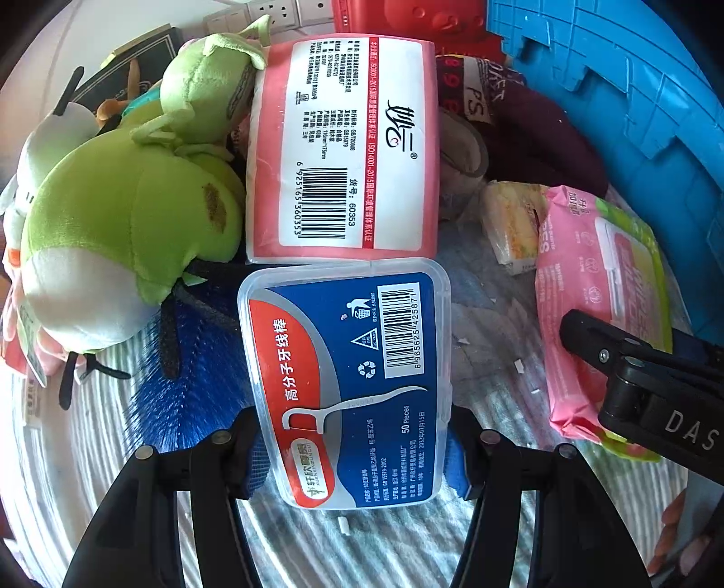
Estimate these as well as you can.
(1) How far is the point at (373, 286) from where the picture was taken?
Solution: The point at (373, 286) has a depth from the camera of 0.070 metres.
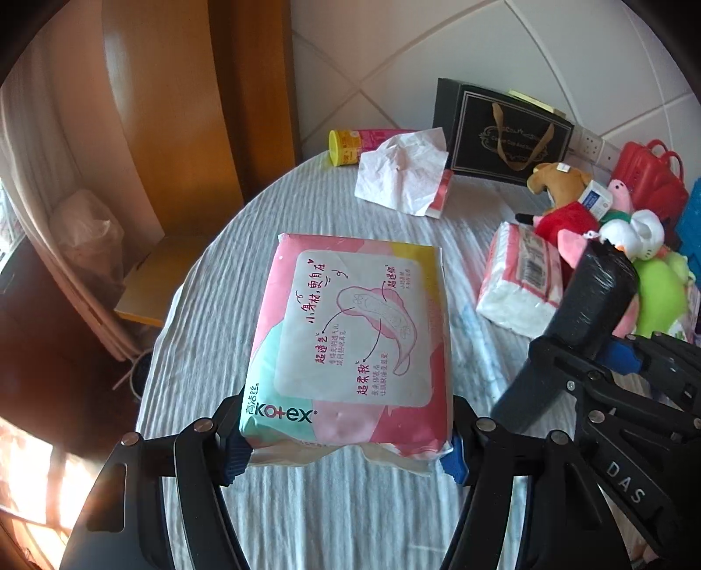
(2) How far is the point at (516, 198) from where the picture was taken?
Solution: The point at (516, 198) has a depth from the camera of 0.404 metres.
